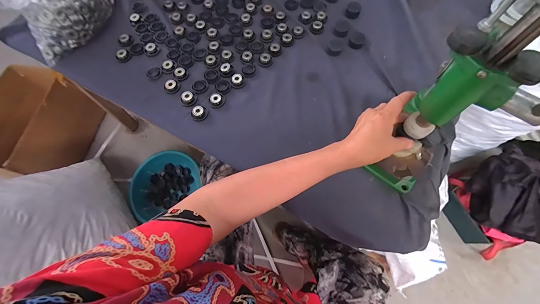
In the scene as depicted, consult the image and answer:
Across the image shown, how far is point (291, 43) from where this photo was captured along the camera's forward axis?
554mm

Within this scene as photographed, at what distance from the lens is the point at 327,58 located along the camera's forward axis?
535mm

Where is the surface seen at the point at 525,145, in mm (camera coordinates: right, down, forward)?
(835, -23, 802)

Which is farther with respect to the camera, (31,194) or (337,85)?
(31,194)

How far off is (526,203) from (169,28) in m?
1.046

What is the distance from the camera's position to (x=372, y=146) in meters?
0.356

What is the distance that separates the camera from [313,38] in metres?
0.556

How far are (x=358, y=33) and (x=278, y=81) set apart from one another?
226 millimetres

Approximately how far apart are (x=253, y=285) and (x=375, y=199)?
0.817ft

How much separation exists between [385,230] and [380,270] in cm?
10.6

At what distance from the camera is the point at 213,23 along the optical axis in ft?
1.896

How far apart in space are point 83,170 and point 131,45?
43.7cm

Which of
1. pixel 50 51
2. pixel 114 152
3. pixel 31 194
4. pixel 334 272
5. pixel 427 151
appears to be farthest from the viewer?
pixel 114 152

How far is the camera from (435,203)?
42.5cm

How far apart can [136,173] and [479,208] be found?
3.685 ft

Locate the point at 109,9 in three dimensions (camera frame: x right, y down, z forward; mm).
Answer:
(-369, -326, 561)

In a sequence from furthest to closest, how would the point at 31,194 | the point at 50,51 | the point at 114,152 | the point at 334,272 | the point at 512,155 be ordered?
the point at 114,152 → the point at 512,155 → the point at 31,194 → the point at 50,51 → the point at 334,272

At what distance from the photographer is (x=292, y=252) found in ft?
2.387

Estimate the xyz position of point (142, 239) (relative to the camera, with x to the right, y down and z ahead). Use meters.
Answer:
(-0.135, 0.093, 0.259)

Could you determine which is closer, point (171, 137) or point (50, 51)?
point (50, 51)

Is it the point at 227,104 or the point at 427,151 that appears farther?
the point at 227,104

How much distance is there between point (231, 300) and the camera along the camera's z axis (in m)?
0.284

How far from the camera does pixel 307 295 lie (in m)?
0.506
